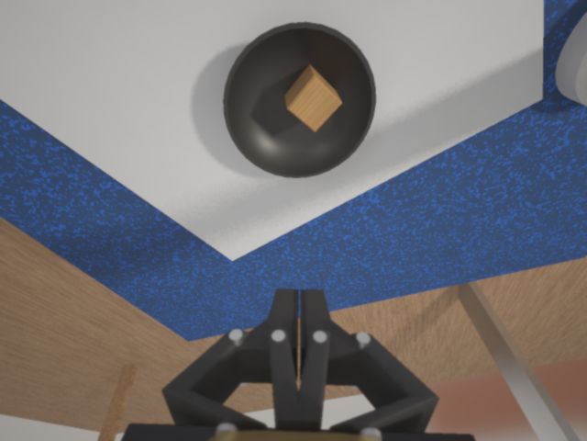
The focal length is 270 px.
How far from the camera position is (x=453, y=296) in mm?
2024

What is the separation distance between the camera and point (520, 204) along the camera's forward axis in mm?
306

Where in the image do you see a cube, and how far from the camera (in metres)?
(312, 98), 0.176 metres

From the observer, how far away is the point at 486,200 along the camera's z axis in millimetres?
298

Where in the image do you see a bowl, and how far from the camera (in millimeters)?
[270, 85], 194 millimeters

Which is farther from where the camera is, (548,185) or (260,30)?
(548,185)

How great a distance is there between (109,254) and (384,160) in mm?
322

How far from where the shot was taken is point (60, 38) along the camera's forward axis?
0.170m

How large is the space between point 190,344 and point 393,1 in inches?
101.90

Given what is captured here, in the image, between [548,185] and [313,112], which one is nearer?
[313,112]

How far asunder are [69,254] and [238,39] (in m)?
0.304

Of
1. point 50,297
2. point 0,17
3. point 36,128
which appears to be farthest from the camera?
point 50,297

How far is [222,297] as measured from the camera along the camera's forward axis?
396 mm

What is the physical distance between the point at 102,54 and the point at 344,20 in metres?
0.161

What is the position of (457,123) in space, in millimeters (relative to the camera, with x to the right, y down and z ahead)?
(141, -83, 230)

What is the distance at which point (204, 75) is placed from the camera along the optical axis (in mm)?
190

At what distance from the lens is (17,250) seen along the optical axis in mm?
1359

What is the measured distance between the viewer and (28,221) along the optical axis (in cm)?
27.2

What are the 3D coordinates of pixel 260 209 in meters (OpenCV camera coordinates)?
(-0.035, -0.012, 0.280)
